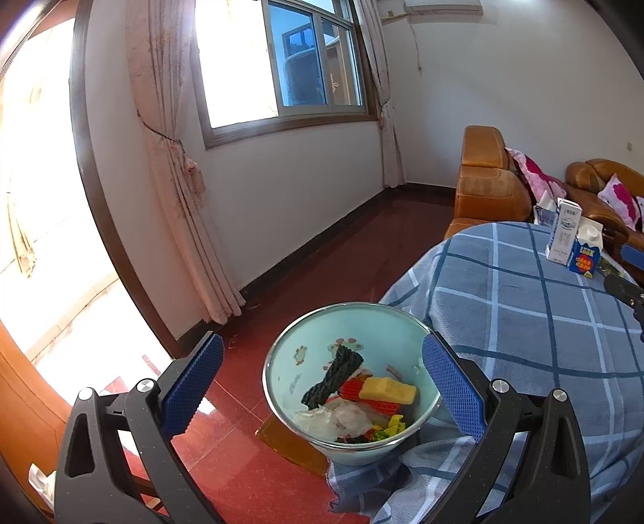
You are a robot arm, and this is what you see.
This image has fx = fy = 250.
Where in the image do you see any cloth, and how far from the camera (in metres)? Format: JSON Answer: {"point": [523, 323], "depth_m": 0.263}
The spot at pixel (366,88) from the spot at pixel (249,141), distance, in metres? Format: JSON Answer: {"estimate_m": 1.611}
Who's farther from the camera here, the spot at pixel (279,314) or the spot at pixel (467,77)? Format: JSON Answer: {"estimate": "spot at pixel (467,77)"}
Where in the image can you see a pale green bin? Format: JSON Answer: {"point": [306, 339]}
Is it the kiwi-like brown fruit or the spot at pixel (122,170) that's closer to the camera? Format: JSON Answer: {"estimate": null}
